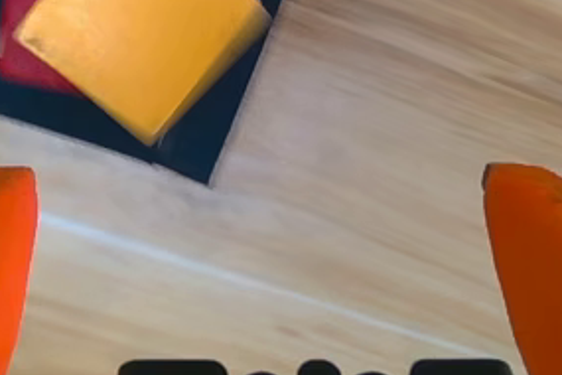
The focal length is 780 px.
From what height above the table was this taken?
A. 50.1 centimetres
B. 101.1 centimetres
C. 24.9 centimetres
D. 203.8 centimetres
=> C
